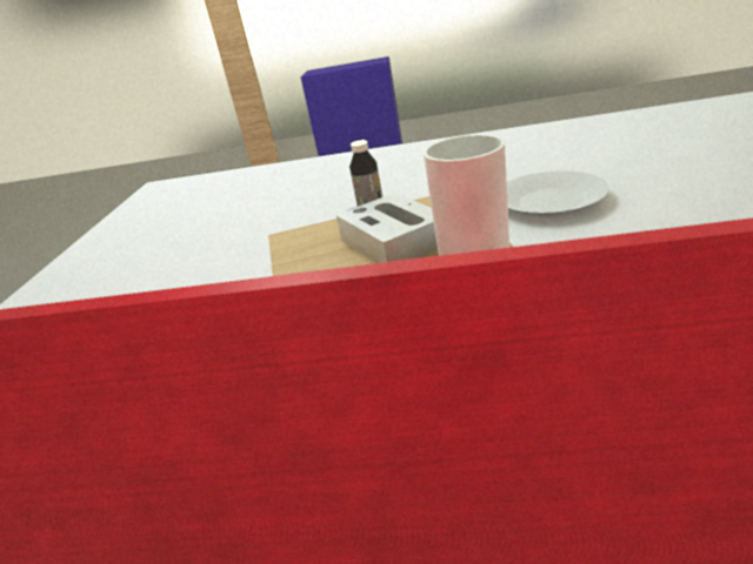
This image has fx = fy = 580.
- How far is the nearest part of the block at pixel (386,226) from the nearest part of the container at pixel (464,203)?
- 0.028 meters
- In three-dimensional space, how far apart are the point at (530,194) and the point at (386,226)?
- 0.310 meters
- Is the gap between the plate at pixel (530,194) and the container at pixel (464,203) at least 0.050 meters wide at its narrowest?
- yes
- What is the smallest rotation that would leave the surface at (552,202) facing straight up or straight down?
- 0 degrees
